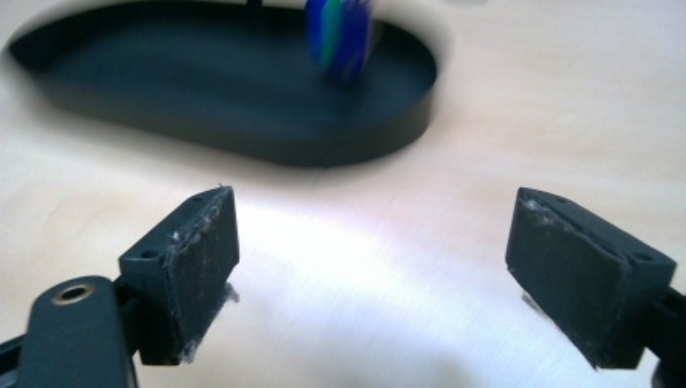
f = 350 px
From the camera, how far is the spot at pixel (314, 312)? 14.0 centimeters or so.
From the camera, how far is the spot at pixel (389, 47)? 25.8 centimeters or so.
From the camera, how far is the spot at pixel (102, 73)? 26.3 centimeters or so.
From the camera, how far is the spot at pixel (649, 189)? 17.5 centimeters or so.
